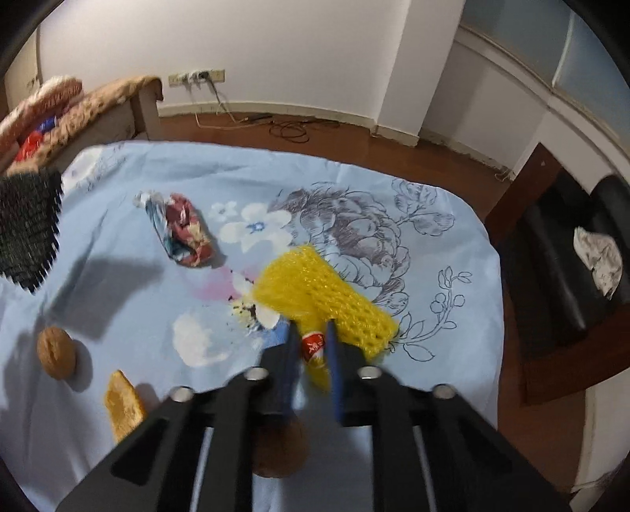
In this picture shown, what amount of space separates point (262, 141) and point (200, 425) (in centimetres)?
128.0

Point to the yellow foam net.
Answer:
(315, 287)

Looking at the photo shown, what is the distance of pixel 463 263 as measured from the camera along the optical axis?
0.551 feet

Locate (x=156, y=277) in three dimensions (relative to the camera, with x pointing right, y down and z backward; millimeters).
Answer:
(-107, 7, -141)

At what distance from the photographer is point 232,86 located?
3.786 feet

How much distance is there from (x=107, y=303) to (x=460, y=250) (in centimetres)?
27.4

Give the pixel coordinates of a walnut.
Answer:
[56, 353]

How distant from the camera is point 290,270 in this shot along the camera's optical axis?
137 millimetres

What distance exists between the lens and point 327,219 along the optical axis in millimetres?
178

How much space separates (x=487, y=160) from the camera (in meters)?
1.415

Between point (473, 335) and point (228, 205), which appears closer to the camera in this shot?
point (473, 335)

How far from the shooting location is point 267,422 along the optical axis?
0.064 metres

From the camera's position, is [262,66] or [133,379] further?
[262,66]

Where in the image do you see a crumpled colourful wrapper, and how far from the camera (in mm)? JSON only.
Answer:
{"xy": [181, 230], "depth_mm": 141}

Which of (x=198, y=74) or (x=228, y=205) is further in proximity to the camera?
(x=198, y=74)

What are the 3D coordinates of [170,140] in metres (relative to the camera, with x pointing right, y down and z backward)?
(-0.834, -0.744, -1.094)

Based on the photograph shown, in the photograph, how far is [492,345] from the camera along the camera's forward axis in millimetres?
130

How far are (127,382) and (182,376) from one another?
0.110 ft

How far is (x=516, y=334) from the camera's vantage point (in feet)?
2.303

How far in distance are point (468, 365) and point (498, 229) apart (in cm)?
106.3
